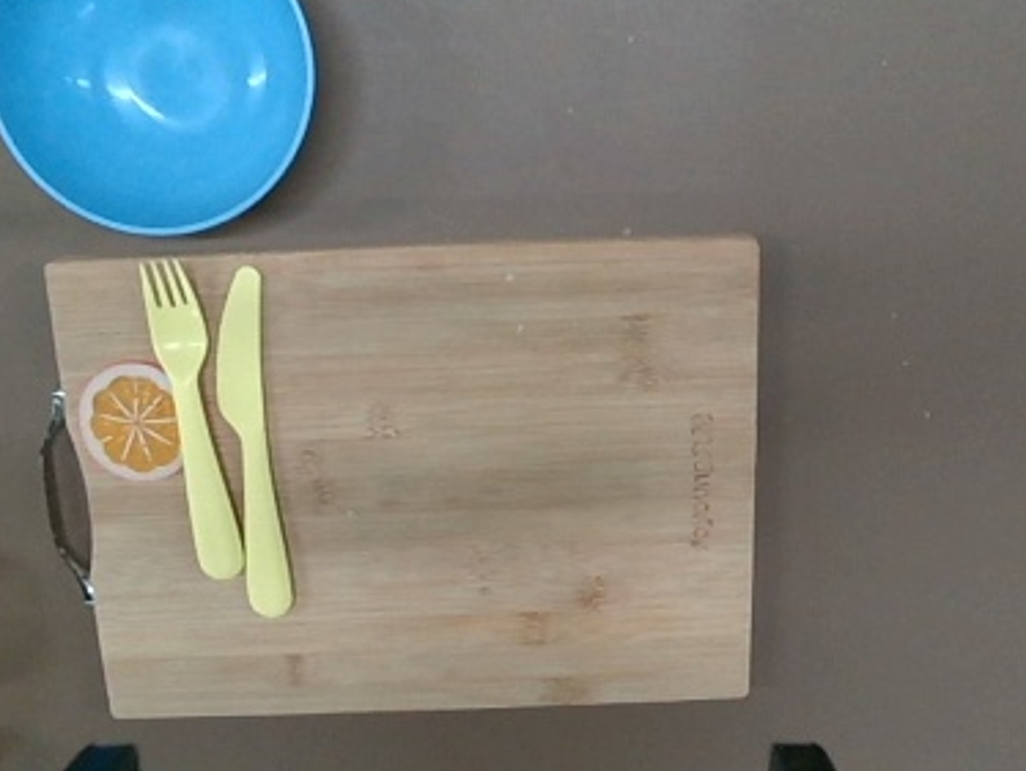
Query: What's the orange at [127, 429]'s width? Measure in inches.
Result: 1.8 inches.
